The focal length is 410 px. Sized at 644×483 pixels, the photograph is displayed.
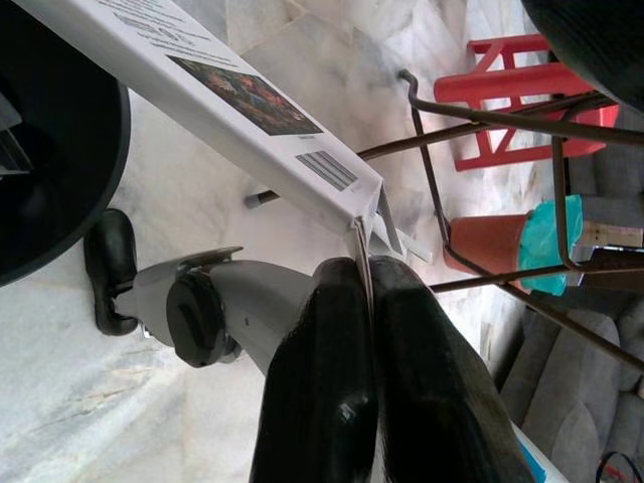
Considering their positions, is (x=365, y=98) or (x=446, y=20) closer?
(x=365, y=98)

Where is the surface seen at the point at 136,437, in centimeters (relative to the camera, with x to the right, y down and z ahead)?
(-30.3, 31.8, 66.2)

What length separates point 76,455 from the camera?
2.003 feet

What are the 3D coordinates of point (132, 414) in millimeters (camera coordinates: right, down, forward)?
(-306, 278, 655)

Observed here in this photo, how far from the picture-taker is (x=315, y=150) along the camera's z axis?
12.3cm

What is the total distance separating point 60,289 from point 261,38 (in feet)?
1.755

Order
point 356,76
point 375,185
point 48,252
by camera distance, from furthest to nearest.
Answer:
point 356,76 → point 48,252 → point 375,185

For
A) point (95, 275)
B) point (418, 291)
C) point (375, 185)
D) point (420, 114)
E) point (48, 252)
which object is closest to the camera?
point (418, 291)

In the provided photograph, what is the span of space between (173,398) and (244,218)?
332 mm

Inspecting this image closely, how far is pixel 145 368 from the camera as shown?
0.665m

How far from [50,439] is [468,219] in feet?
4.085

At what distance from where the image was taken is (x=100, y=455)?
630mm

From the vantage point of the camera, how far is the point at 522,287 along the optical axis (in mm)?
1243

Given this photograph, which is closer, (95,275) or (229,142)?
(229,142)

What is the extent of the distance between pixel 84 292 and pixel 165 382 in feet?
0.665

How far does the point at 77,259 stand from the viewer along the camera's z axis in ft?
1.942

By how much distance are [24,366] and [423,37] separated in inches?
46.15

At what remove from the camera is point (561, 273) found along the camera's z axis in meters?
0.840

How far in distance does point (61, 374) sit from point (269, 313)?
48.6cm

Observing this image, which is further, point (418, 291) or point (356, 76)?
point (356, 76)

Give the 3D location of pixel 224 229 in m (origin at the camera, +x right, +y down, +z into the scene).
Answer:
(-0.176, -0.017, 0.729)

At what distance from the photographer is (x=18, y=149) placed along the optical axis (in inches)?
16.53

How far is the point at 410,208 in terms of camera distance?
1.184 metres
